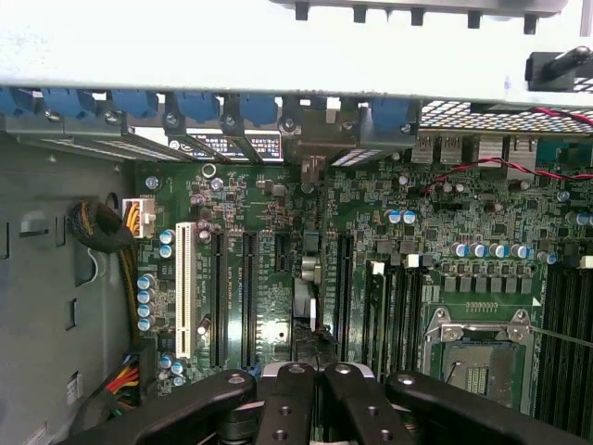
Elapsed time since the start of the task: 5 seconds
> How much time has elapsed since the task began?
5 seconds
> How far away from the viewer does pixel [536, 16] sit? No need to be exact.
Close to 25 cm.
> What's the distance to the processor socket located at [477, 358] from the camera position? No need to be exact.
25 cm.
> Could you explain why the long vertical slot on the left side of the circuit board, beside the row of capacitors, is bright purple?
That slot is not purple; it is cream-white.
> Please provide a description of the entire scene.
A green circuit board fitted with slots, capacitors and a metal-framed socket lies inside an open grey metal case. Bundled coloured cables run along the left side, and a row of blue pieces lines the metal edge at the top. A black gripper extends into the view from the bottom, near the centre of the board.
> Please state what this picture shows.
The picture shows the inside of an open computer case with a green circuit board, viewed from above a black robotic gripper.
